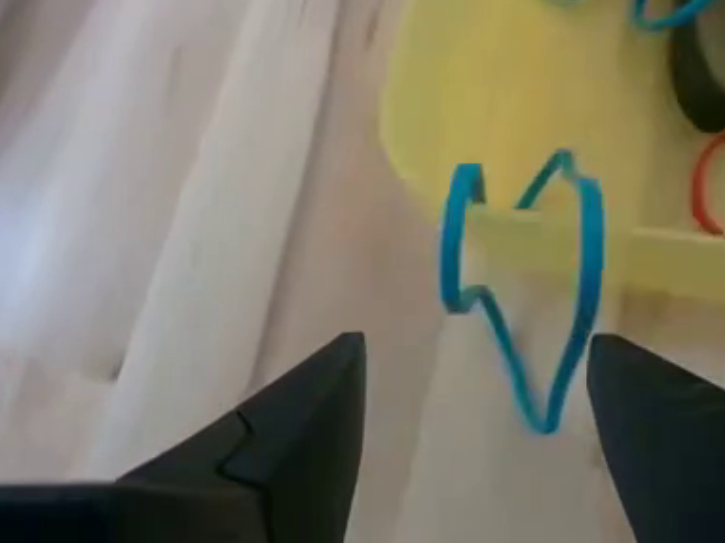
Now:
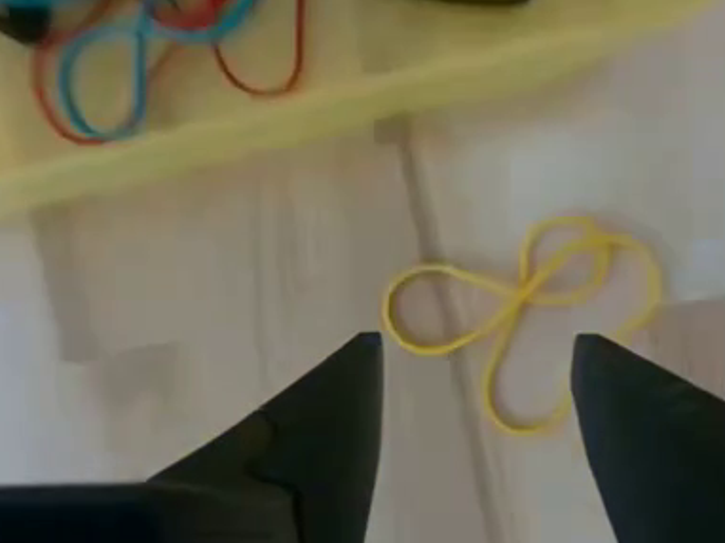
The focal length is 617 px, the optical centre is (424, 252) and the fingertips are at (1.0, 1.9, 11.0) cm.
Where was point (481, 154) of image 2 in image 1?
out of view
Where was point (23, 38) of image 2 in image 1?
[699, 127]
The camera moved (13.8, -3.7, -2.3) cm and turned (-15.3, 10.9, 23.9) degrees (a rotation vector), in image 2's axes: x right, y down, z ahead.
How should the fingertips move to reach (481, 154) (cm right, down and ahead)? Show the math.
Same point in image 1: out of view, so can't triangulate
Depth by eye ≈ 18.7 cm
Right of the camera = (x - centre x) * depth / focal length = (481 - 424) * 18.7 / 617 = 1.7 cm
Down from the camera = (y - centre y) * depth / focal length = (154 - 252) * 18.7 / 617 = -3.0 cm
From the fingertips = (right, down, depth) - fingertips = (1.7, -3.0, 18.7) - (1.0, 1.9, 11.0) = (0.7, -4.9, 7.7) cm
Between the fingers? no
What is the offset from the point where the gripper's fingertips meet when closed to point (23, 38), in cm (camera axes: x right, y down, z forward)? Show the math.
Same point in image 1: (699, 127)
Lens distortion: small
Corrected for the turn = (699, 127) rotated by (15.3, -10.9, -23.9) degrees = (482, -129)
Parallax in x = 482 - 23 = 459 px
Pixels from centre = 482 - 424 = 58 px
Depth = (focal length * move right - pixels from centre * move ahead) / parallax = (617 * 13.8 - 58 * (-2.3)) / 459 = (8514.6 - (-133.4)) / 459 = 8648 / 459 = 18.8 cm
Right of the camera ≈ -12.4 cm
Down from the camera ≈ -6.6 cm
From the fingertips = (right, down, depth) - fingertips = (-12.4, -6.6, 18.8) - (1.0, 1.9, 11.0) = (-13.4, -8.5, 7.8) cm
Between the fingers? no
